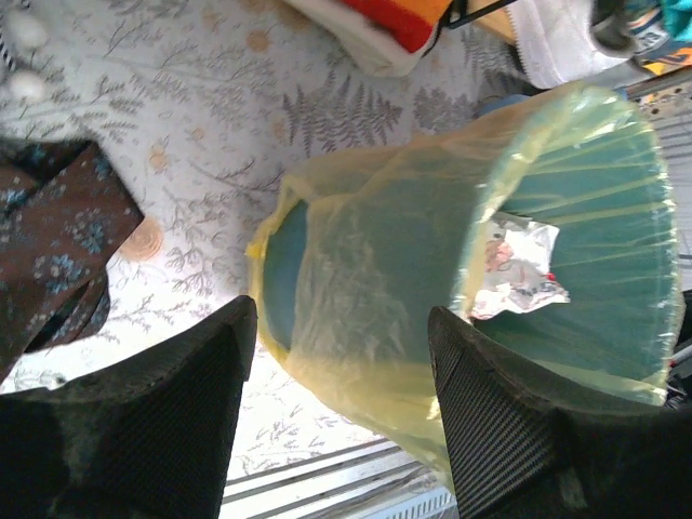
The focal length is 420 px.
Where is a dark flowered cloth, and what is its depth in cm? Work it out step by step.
Pixel: (68, 211)
Edge pixels: (71, 143), (71, 341)
Size in the image = 341 - 143 = 198 px
Real size: about 15.1 cm
Depth = focal length * real size / size in the image = 420 * 15.1 / 198 = 32.0 cm
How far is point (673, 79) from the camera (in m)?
0.497
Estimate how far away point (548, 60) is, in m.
0.543
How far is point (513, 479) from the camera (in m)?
0.075
